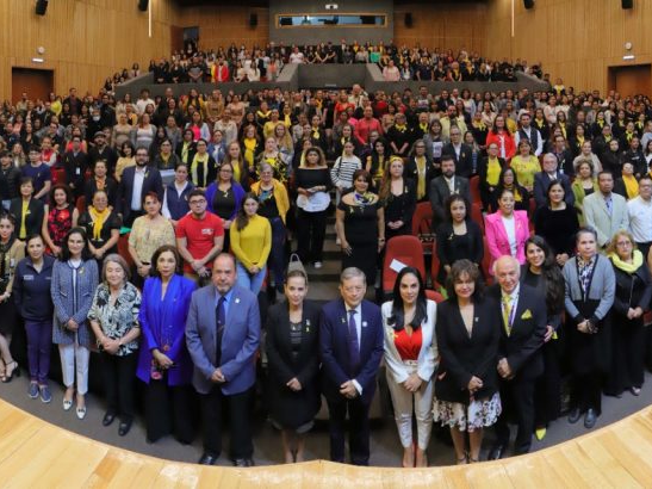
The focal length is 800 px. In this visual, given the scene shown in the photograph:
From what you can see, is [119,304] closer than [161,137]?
Yes

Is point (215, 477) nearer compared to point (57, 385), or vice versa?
point (215, 477)

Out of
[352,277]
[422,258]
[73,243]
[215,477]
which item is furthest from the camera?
[422,258]

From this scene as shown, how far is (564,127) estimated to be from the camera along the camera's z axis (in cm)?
1038

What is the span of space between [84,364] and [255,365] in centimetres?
133

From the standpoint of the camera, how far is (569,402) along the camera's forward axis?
5.78 m

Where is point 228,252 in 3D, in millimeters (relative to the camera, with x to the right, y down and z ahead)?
(-763, 61, 6229)

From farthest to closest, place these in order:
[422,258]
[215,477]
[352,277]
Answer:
[422,258] > [352,277] > [215,477]

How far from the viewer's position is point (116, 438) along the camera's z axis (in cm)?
532

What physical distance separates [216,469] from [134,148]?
5.62 metres

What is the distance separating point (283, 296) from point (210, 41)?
912 inches

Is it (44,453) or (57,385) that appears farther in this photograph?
(57,385)

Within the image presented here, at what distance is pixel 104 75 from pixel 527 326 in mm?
19932

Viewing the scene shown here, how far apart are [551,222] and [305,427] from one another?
9.51 feet

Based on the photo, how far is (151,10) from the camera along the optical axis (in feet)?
82.9

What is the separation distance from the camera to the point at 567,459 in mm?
3238

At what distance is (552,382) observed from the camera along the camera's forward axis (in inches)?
209

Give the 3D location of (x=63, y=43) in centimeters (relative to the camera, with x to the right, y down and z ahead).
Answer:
(-675, -517, 2059)

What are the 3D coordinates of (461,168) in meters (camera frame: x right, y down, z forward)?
(1.39, -0.77, 8.12)

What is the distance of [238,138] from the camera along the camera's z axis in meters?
9.87

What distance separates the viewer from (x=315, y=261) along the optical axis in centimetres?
767

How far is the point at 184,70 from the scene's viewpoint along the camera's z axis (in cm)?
2022

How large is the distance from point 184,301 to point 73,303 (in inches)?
38.4
